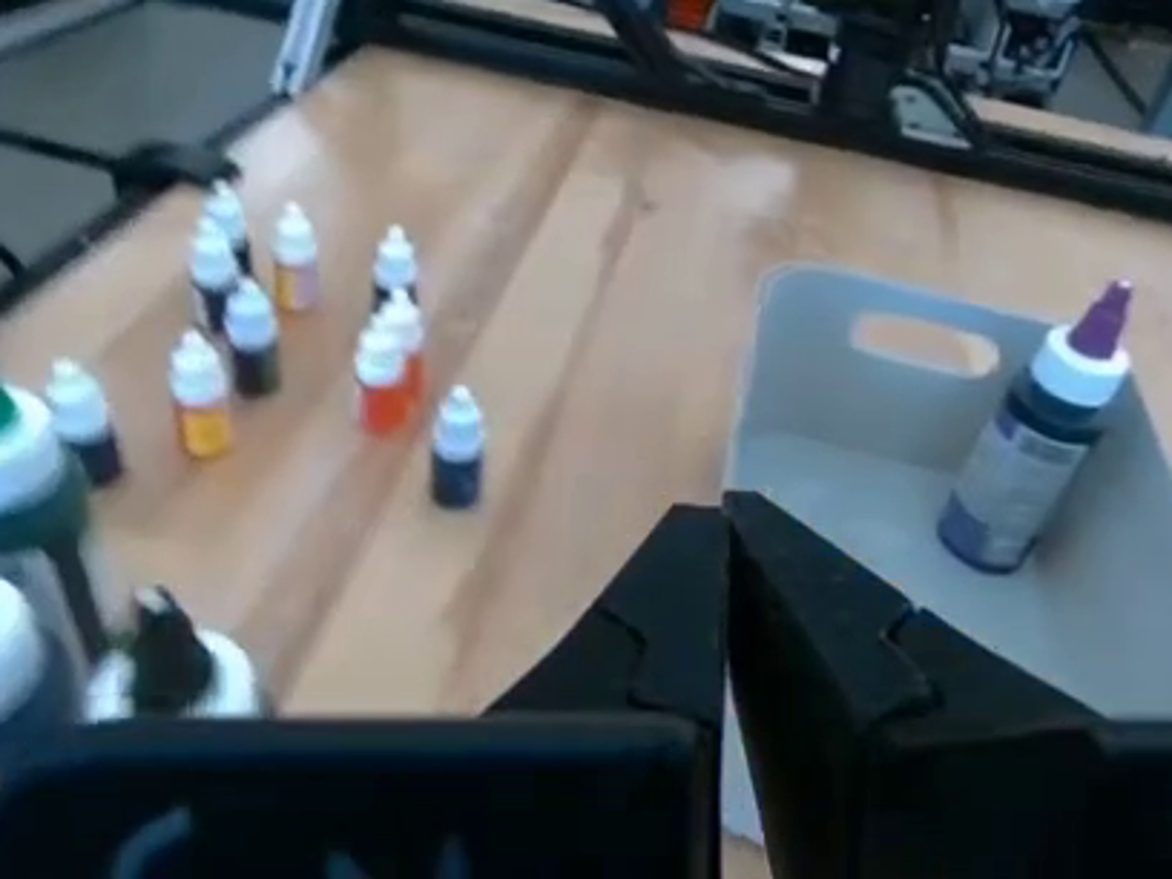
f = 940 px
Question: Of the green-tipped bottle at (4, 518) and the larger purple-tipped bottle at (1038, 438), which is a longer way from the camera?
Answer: larger purple-tipped bottle

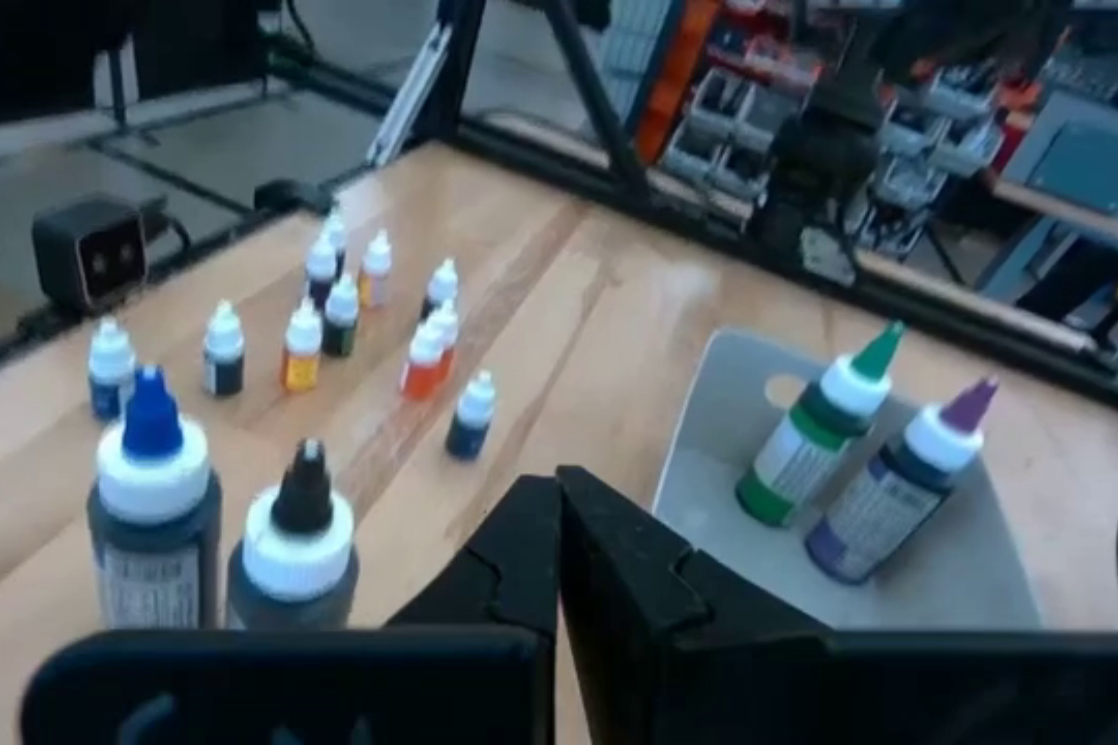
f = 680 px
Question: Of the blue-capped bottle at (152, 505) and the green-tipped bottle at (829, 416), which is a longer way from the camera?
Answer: green-tipped bottle

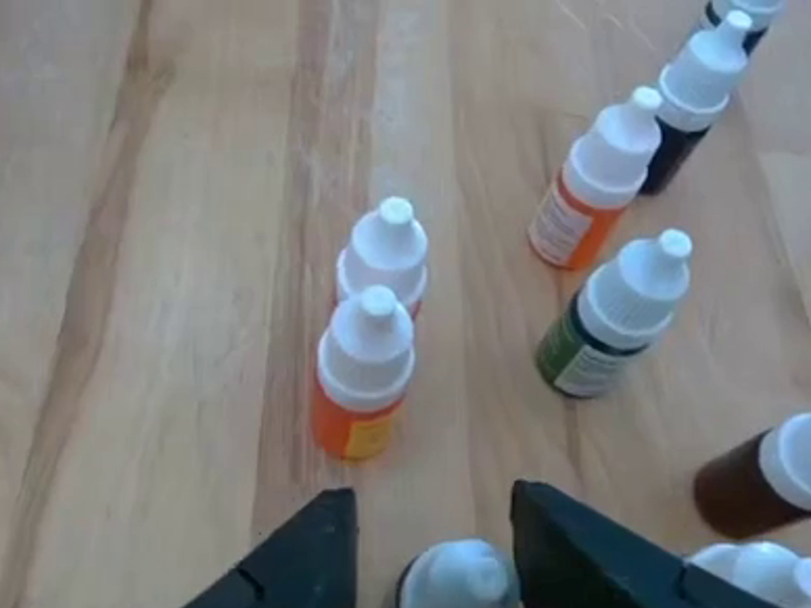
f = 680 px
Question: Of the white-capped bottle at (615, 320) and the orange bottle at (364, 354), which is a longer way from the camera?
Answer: white-capped bottle

